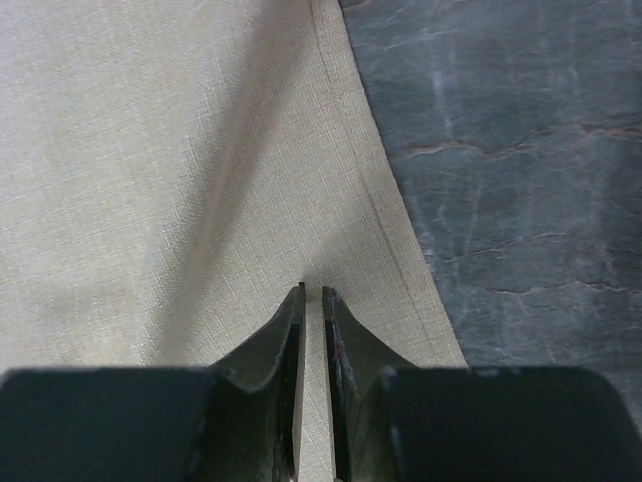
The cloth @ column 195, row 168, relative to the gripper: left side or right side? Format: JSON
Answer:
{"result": "left"}
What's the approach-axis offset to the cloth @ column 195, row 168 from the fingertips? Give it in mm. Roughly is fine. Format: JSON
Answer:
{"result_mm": 37}
